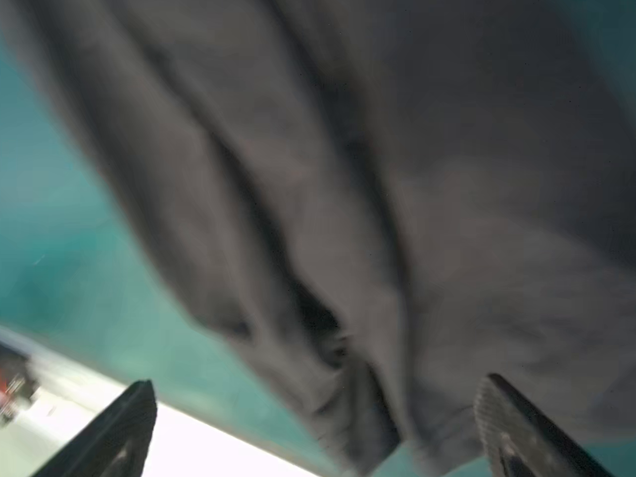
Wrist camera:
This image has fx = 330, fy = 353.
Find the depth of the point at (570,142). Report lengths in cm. Its depth is about 12.6 cm.
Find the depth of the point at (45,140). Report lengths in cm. Its depth is about 21.2 cm.
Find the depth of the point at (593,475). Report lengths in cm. Its depth is about 7.0 cm.
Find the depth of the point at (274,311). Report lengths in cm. Its depth is about 17.2 cm.
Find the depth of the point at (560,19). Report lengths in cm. Its depth is about 11.3 cm.
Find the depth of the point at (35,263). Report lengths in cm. Its depth is about 27.1 cm.
